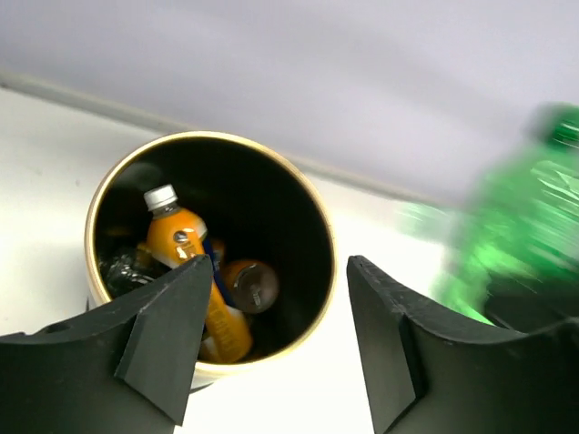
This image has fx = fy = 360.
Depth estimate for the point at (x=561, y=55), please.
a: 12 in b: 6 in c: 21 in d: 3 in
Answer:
c
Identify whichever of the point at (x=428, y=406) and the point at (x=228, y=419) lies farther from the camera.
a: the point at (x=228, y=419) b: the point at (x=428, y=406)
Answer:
a
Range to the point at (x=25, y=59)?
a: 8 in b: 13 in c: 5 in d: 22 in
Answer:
d
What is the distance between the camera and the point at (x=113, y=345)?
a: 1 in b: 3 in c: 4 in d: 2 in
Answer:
b
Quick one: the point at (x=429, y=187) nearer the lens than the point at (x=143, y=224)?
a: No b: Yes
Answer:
a
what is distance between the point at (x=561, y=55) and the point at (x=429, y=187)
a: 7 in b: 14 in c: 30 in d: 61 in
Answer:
b
